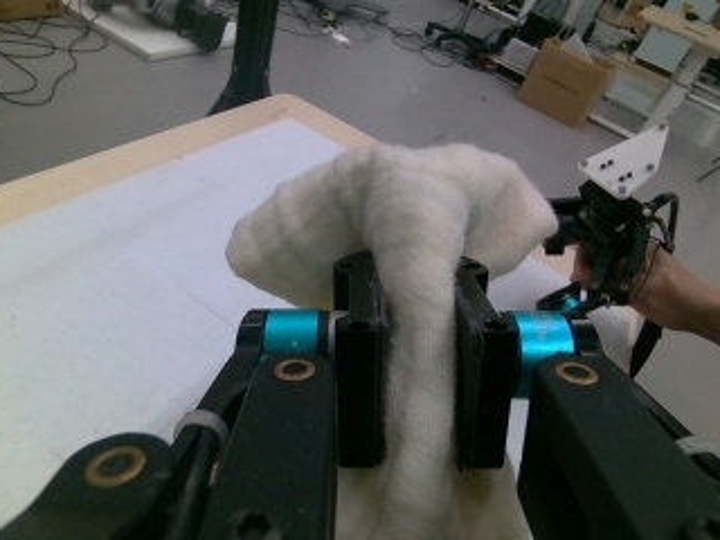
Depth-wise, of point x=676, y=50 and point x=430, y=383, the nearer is point x=430, y=383.
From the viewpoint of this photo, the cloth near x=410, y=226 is 0.10m away.
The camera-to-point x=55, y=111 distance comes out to 1.62m.
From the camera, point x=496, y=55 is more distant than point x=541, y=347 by 3.13m.
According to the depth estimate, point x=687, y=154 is 3.18m from the camera.
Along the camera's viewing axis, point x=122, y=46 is 2.09m out.
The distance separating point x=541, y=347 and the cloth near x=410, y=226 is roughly 0.03m.
